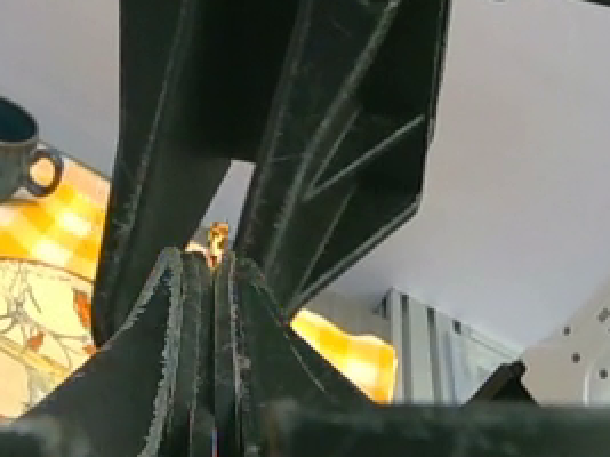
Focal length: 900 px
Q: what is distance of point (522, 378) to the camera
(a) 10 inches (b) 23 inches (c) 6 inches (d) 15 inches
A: (b) 23 inches
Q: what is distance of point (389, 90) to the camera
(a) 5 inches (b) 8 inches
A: (b) 8 inches
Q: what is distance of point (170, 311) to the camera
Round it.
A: 4 inches
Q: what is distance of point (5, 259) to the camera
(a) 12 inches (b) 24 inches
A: (b) 24 inches
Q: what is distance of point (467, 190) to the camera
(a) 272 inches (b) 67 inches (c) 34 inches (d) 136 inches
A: (c) 34 inches
